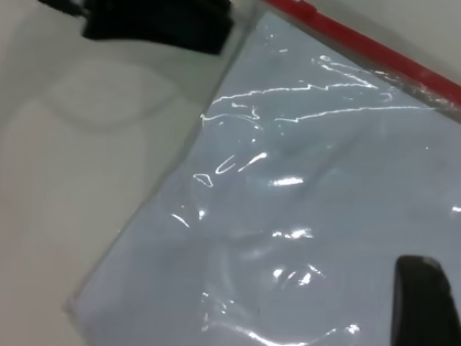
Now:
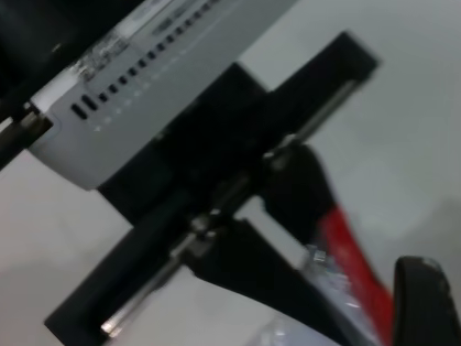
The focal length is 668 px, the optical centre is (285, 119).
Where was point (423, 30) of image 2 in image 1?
out of view
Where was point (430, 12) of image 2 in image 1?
out of view
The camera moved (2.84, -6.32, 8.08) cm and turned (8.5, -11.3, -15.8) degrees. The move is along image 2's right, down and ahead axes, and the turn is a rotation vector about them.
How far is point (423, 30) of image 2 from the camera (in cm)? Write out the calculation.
In image 1: out of view, so can't triangulate
Depth by eye: about 44.4 cm
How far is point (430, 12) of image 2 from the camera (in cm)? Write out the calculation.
In image 1: out of view, so can't triangulate
Depth by eye: about 45.2 cm
